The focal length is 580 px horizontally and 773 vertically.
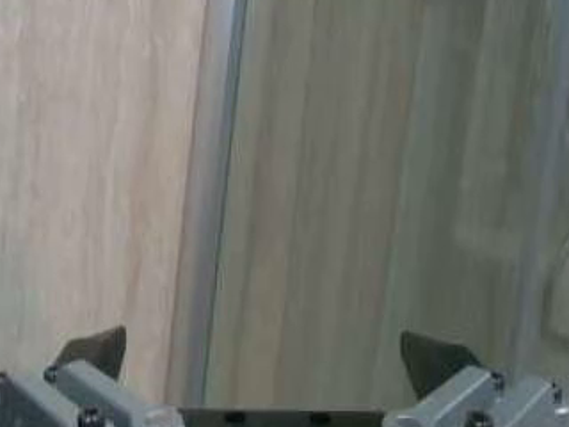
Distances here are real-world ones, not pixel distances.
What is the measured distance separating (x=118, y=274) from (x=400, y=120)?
0.335m

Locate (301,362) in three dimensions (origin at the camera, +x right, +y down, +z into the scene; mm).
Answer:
(18, 129, 690)

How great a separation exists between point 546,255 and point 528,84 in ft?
0.404

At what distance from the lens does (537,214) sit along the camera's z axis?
56.6 cm

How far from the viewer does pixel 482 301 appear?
59.7 centimetres

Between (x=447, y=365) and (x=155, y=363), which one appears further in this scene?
(x=155, y=363)

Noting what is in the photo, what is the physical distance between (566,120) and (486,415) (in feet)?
1.562

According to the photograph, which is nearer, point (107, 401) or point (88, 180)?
point (107, 401)

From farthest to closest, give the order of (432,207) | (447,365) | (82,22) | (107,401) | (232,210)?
(232,210) → (432,207) → (82,22) → (447,365) → (107,401)

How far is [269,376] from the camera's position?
0.708 metres

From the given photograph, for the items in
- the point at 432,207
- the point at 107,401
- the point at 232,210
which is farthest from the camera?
the point at 232,210

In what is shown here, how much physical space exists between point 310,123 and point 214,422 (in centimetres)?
54.9

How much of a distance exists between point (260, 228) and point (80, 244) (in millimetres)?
218

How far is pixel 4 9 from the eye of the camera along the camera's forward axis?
1.531 feet

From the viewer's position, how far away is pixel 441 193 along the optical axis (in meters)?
0.617

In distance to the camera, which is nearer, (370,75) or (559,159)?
(559,159)

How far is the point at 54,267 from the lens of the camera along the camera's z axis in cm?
55.7

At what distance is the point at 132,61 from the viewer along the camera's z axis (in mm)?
600

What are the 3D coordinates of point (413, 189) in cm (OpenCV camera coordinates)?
(13.6, -2.0, 63.0)

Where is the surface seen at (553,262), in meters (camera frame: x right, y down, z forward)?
(0.251, 0.033, 0.565)

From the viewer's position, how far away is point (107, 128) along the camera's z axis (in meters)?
0.586

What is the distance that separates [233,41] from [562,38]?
1.140 feet

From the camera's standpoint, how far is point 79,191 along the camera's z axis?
568 mm
